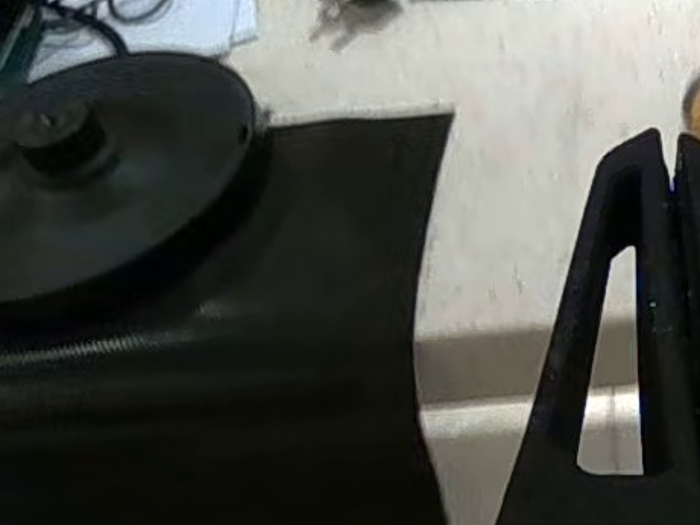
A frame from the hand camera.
the point at <81, 370> depth from viewpoint (inches)	12.2
point-to-point distance the point at <81, 370>–the point at <424, 433> (inches)	3.9
the point at <424, 433> or the point at <353, 67> farther away	point at <353, 67>
the point at <453, 141> depth (inches)	13.6
